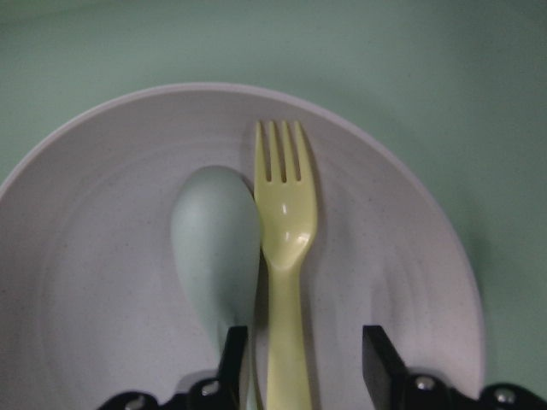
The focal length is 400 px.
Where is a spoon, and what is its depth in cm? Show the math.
Position in the image: (215, 225)
Opposite edges: (215, 166), (215, 348)
Size in pixels = 348 - 166 = 182 px
Real size ≈ 7.4 cm
Depth = focal length · real size / size in pixels = 400 · 7.4 / 182 = 16.3 cm
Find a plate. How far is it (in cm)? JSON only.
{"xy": [99, 322], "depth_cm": 17.4}
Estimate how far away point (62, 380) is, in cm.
17.5
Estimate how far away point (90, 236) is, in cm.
16.9
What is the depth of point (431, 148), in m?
0.16
